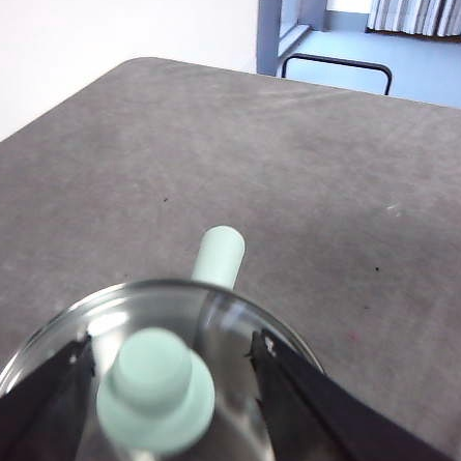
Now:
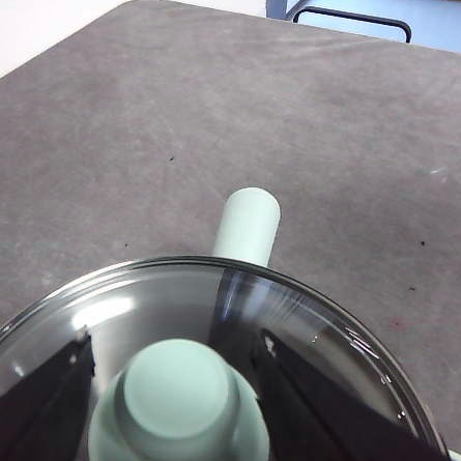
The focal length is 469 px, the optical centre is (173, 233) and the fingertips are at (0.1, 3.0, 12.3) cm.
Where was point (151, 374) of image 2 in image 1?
[136, 348]
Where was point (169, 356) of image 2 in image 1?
[148, 337]
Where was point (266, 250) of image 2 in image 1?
[233, 276]
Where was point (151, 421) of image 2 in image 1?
[137, 377]
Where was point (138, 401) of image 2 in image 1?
[129, 366]
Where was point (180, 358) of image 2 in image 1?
[156, 340]
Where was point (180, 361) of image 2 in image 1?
[156, 342]
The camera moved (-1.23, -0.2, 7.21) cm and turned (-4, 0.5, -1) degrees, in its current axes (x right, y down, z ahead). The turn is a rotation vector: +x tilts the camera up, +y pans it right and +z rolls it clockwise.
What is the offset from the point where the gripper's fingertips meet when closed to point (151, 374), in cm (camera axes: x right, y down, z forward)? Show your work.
Match in image 1: (136, 348)
Lens distortion: small
Without the rotation = (136, 348) rotated by (4, -0.5, 1) degrees = (131, 313)
Parallax in y = 313 − 374 = -61 px
Pixels from centre = 313 − 233 = 80 px
Depth = (focal length × move down − pixels from centre × move ahead) / parallax = (469 × (-0.2) − 80 × 7.21) / (-61) = (-93.8 − 576.8) / (-61) = -670.6 / (-61) = 11.0 cm
Right of the camera = (x − centre x) × depth / focal length = (151 − 173) × 11.0 / 469 = -0.5 cm
Down from the camera = (y − centre y) × depth / focal length = (374 − 233) × 11.0 / 469 = 3.3 cm
Offset = (right, down, depth) − fingertips = (-0.5, 3.3, 11.0) − (0.1, 3.0, 12.3) = (-0.6, 0.3, -1.3) cm
Is that point where the fingertips would close? yes
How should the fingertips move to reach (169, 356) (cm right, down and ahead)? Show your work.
Match in image 1: (148, 337)
Lens distortion: small
Without the rotation = (148, 337) rotated by (4, -0.5, 1) degrees = (143, 303)
Parallax in y = 303 − 356 = -53 px
Pixels from centre = 303 − 233 = 70 px
Depth = (focal length × move down − pixels from centre × move ahead) / parallax = (469 × (-0.2) − 70 × 7.21) / (-53) = (-93.8 − 504.7) / (-53) = -598.5 / (-53) = 11.3 cm
Right of the camera = (x − centre x) × depth / focal length = (169 − 173) × 11.3 / 469 = -0.1 cm
Down from the camera = (y − centre y) × depth / focal length = (356 − 233) × 11.3 / 469 = 3.0 cm
Offset = (right, down, depth) − fingertips = (-0.1, 3.0, 11.3) − (0.1, 3.0, 12.3) = (-0.2, 0.0, -1.0) cm
Is that point where the fingertips would close? yes
